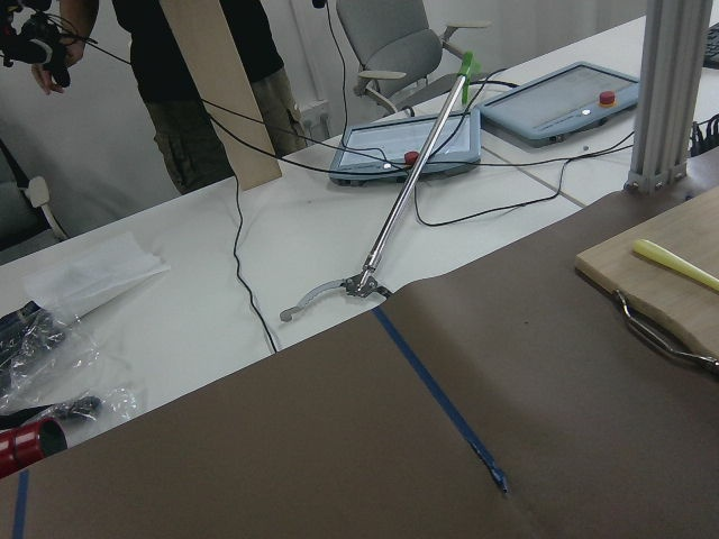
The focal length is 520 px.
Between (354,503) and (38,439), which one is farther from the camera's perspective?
(38,439)

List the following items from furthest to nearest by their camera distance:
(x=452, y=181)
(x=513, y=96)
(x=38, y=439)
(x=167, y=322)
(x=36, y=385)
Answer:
(x=513, y=96), (x=452, y=181), (x=167, y=322), (x=36, y=385), (x=38, y=439)

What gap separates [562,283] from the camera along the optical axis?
1.848 ft

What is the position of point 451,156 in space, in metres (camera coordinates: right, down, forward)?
(0.170, -0.217, 0.977)

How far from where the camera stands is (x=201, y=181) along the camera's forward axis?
1440 mm

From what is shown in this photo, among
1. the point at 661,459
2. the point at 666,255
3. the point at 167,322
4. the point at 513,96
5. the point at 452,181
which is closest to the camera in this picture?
the point at 661,459

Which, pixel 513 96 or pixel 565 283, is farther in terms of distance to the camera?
pixel 513 96

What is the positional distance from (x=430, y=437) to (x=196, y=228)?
2.414ft

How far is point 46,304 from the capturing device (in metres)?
0.811

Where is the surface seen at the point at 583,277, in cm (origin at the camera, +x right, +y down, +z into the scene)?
(24.0, 0.6, 56.2)

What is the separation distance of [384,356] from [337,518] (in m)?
0.168

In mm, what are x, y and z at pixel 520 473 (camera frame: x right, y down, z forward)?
(128, 160, 416)

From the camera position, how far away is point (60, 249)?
1.045 metres

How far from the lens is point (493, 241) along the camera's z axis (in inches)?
31.98

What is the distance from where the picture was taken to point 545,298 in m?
0.553

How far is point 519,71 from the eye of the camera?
1.273 m

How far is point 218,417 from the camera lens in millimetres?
524

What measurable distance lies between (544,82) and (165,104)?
2.991ft

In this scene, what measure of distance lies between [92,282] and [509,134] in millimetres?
827

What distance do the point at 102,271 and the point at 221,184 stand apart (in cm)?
35.1

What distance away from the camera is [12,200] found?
5.854 feet

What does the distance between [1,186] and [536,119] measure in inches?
69.24

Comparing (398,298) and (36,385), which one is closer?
(398,298)
